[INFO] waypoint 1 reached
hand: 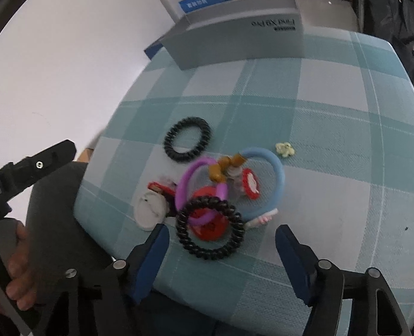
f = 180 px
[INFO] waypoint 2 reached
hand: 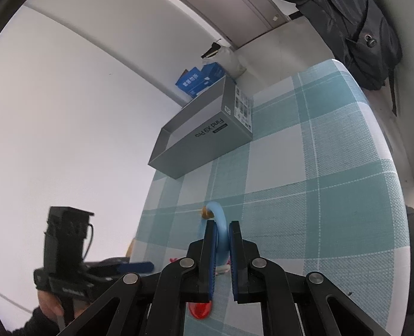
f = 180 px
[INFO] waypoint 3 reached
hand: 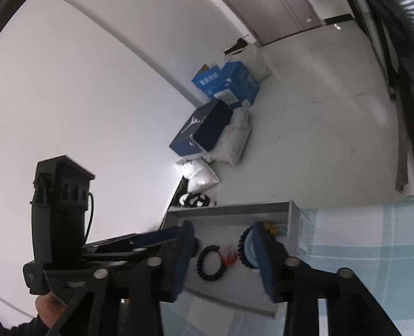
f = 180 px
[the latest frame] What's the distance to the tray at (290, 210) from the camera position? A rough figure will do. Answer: approximately 5 inches
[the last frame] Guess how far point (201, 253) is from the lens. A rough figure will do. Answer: approximately 10 inches
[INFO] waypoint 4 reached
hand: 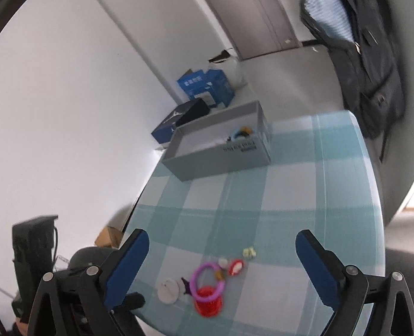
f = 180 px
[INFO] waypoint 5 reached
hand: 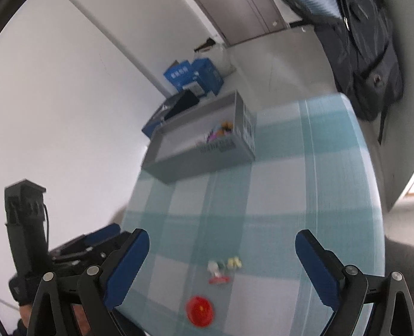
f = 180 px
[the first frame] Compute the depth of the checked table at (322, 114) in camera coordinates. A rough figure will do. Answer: approximately 5 inches
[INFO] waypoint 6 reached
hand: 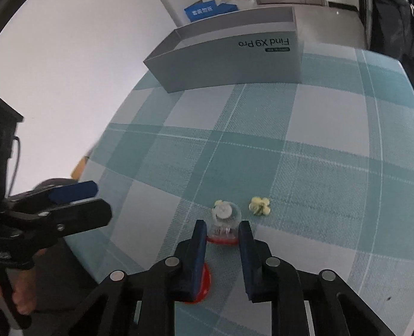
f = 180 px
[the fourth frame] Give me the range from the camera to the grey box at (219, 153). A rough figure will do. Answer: approximately 11 inches
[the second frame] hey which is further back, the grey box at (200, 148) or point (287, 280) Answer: the grey box at (200, 148)
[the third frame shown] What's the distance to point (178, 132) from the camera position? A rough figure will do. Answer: approximately 45 inches
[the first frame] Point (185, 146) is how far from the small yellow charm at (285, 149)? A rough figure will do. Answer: approximately 4 inches
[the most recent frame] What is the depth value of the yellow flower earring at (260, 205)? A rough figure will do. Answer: approximately 5 inches
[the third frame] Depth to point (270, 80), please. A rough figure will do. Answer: approximately 49 inches
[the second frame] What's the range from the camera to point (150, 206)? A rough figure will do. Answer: approximately 15 inches
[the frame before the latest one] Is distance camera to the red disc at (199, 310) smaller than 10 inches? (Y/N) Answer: Y
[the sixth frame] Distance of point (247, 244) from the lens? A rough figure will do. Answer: approximately 4 inches
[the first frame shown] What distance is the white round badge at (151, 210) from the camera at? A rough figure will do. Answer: approximately 7 inches
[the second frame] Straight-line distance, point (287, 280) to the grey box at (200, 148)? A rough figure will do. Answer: approximately 9 inches
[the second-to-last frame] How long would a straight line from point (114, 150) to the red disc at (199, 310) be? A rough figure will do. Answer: approximately 41 inches
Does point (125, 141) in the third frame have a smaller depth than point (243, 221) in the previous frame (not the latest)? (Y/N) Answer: N
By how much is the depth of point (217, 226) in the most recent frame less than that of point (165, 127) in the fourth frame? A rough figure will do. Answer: 38 inches
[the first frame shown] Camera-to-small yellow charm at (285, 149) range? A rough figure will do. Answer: approximately 5 inches
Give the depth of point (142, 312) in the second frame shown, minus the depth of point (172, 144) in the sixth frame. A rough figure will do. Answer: -5 inches
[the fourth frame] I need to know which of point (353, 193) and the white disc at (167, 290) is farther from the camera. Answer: the white disc at (167, 290)
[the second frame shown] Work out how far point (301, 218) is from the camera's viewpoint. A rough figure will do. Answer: approximately 5 inches
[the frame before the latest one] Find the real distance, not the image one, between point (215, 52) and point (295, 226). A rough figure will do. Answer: approximately 60 inches
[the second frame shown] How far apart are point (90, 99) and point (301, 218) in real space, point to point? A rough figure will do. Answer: approximately 49 inches
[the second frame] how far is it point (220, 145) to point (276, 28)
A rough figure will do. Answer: approximately 92 inches
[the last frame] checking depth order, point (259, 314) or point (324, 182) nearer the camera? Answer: point (259, 314)
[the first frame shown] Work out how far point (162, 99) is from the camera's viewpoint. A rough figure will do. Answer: approximately 9 inches
